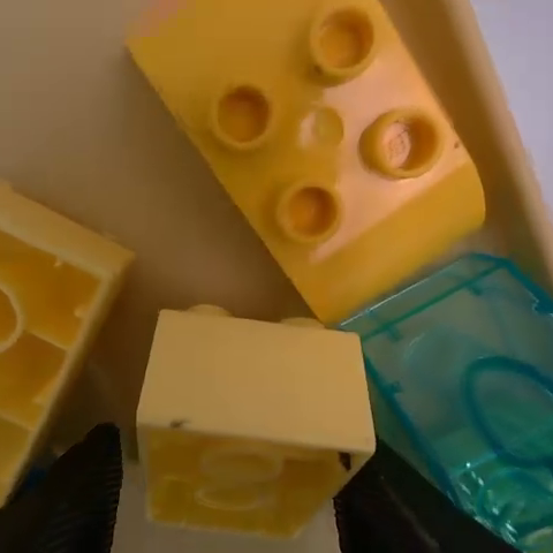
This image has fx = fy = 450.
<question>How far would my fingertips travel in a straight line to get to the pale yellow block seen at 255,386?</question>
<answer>Around 3.5 cm.</answer>
